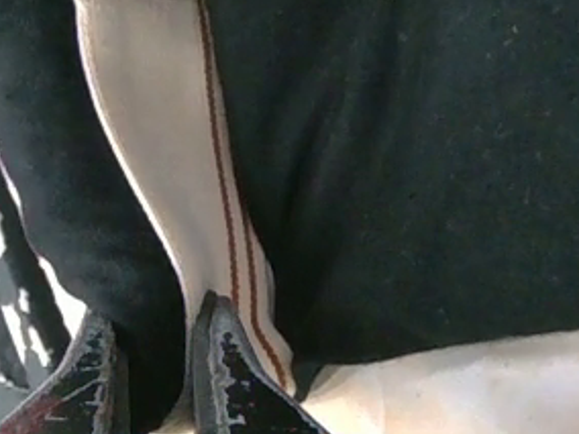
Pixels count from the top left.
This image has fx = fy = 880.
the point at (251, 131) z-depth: 16 centimeters
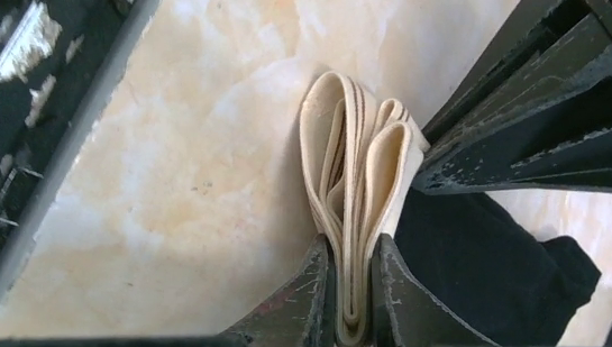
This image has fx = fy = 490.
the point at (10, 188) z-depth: 11 centimeters
